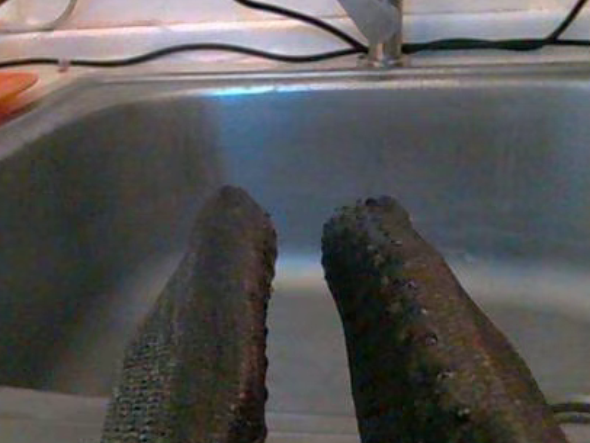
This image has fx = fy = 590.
[request] Looking at this photo, is the surface at (x=372, y=6) farther from the camera than the surface at (x=426, y=331)?
[reply] Yep.
[request] What's the range from the camera to the surface at (x=240, y=80)?
[reply] About 456 millimetres.
[request] How far away from the viewer does the surface at (x=289, y=48) sit?
[reply] About 511 millimetres.
[request] Checking: how far is the surface at (x=225, y=82) from my camera right now?
[reply] About 457 millimetres.
